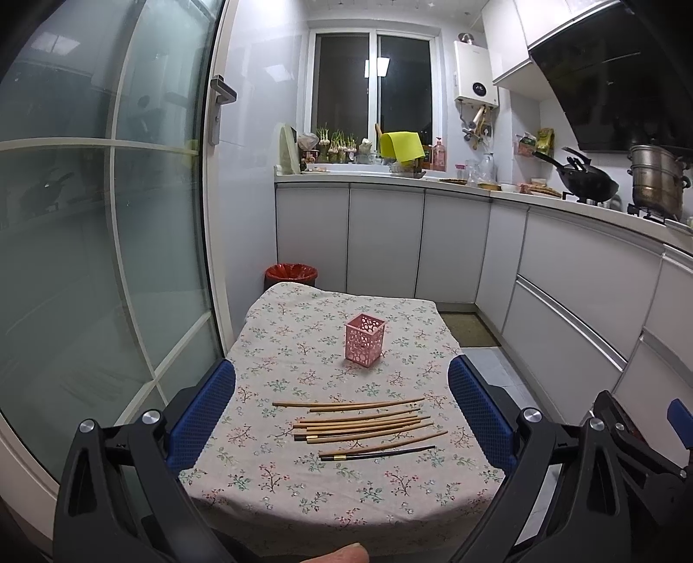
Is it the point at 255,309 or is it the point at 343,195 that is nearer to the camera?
the point at 255,309

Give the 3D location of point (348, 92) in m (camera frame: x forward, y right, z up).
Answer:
(1.722, 0.042, 1.558)

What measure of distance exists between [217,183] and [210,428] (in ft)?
1.932

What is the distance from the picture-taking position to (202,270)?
547 millimetres

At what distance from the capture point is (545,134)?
1207 mm

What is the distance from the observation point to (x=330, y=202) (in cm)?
137.8

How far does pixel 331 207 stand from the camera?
1.390 m

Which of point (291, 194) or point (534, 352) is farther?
point (291, 194)

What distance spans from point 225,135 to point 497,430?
100.1 cm

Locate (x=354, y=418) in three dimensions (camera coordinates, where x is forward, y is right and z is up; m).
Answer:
(0.472, 0.023, -0.254)

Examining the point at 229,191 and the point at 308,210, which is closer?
the point at 229,191

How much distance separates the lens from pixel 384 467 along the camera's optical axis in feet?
1.190

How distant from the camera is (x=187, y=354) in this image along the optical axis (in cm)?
47.4

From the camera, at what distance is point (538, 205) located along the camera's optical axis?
2.828ft

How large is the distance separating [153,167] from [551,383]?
1305 millimetres

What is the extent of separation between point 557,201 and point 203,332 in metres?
1.205

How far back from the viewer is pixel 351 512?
281mm
